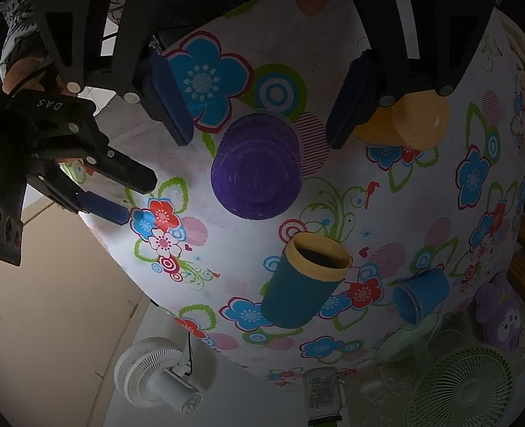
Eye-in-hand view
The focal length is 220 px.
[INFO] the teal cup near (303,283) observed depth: 197 mm.
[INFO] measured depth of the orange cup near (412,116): 103 mm.
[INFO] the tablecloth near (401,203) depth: 218 mm.
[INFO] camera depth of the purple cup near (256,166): 122 mm.
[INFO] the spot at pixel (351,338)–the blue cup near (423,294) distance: 179 mm.
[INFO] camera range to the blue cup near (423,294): 227 mm.
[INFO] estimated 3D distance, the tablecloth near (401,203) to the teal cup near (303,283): 143 mm.
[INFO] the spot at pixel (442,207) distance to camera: 220 mm.
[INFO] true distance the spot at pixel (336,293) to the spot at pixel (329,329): 94 mm.
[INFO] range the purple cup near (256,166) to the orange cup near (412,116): 102 mm.
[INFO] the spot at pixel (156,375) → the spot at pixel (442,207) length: 810 mm.
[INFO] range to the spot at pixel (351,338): 345 mm.
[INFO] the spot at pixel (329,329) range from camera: 324 mm.
